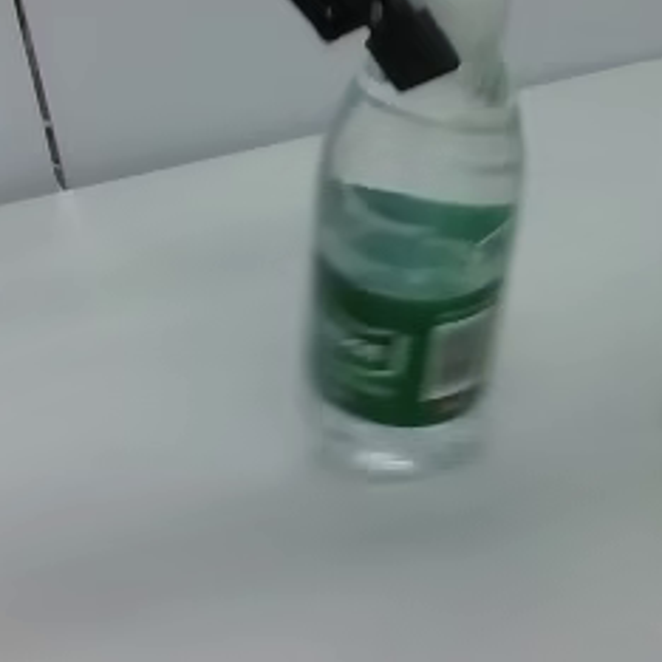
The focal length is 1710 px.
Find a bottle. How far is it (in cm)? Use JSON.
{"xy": [417, 165], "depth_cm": 49.6}
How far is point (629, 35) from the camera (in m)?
1.012
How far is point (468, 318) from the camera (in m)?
0.523
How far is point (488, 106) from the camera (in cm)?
49.5
